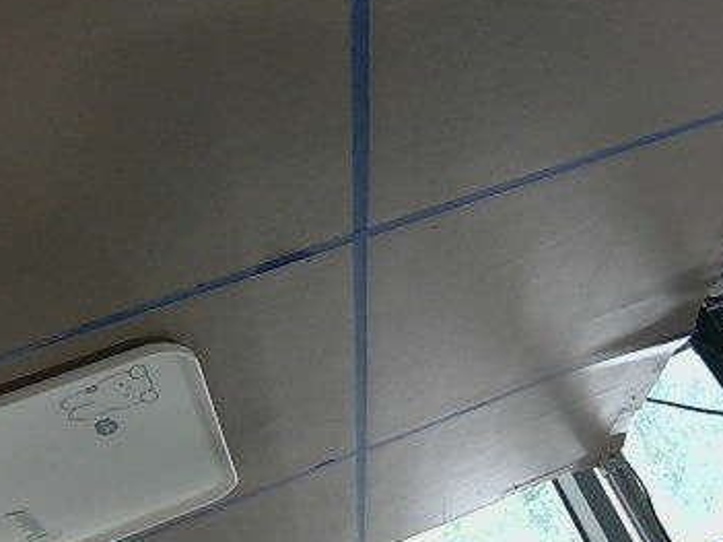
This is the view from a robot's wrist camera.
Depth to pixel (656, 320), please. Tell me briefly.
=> Looking through the camera, pixel (656, 320) is about 101.0 centimeters away.
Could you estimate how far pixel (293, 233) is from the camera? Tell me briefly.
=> The depth of pixel (293, 233) is 61.6 centimeters.
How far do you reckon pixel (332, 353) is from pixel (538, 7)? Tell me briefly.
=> The distance separating pixel (332, 353) and pixel (538, 7) is roughly 35.3 centimeters.
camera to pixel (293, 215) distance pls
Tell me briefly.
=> Relative to the camera, pixel (293, 215) sits at a depth of 59.9 centimeters.
